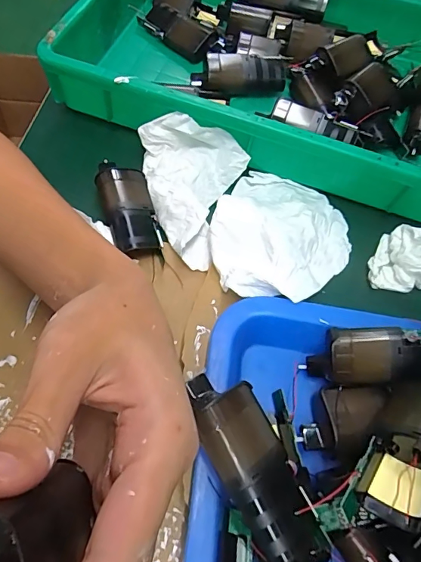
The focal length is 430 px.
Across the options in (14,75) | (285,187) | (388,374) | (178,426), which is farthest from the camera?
(14,75)

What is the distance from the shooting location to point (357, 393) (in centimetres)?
27.6

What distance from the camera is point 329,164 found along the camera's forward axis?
0.325 m

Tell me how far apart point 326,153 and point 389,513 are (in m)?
0.223

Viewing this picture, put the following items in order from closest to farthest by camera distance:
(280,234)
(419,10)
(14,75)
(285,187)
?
(280,234) < (285,187) < (419,10) < (14,75)

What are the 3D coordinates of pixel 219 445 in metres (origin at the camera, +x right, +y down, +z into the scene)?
(0.004, 0.079, 0.221)

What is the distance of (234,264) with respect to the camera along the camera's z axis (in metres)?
0.297

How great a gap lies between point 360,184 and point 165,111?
0.540 ft

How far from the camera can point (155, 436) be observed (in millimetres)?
145

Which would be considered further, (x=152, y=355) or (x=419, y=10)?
(x=419, y=10)

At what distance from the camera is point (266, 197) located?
1.149 feet

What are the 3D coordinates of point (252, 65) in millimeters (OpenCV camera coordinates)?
(40, -206, 390)

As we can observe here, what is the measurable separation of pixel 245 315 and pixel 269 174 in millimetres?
144

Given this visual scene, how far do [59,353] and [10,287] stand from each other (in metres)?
0.166

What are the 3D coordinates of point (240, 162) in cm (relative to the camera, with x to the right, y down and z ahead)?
(2.4, -9.8, 34.2)

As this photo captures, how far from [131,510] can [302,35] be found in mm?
441

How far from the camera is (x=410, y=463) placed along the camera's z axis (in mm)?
238

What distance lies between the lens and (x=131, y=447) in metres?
0.144

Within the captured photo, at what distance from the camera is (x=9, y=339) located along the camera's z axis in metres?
0.281

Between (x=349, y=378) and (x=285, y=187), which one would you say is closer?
(x=349, y=378)

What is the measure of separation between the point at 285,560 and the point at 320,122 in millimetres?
307

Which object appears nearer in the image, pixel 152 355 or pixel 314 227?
pixel 152 355

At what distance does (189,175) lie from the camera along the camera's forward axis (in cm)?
33.9
